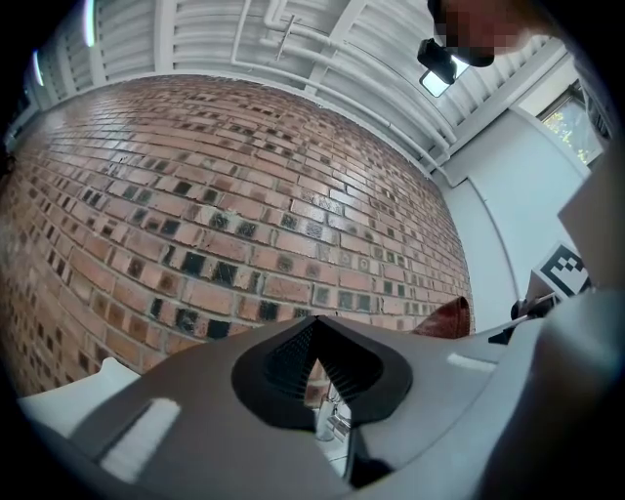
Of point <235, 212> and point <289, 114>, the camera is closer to point <235, 212>.
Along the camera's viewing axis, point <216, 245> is 0.317 m out.
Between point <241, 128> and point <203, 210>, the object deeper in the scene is point <241, 128>.
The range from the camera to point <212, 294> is 0.280 m.
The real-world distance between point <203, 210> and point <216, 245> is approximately 0.110 m.
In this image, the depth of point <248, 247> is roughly 0.349 m.
